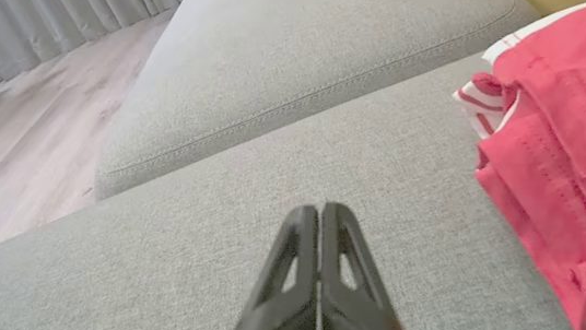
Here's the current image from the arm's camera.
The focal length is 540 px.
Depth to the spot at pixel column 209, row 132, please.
59.7 cm

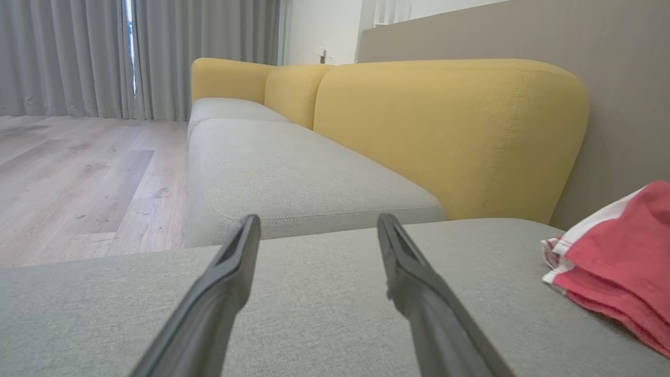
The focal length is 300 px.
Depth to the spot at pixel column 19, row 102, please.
247.1 cm

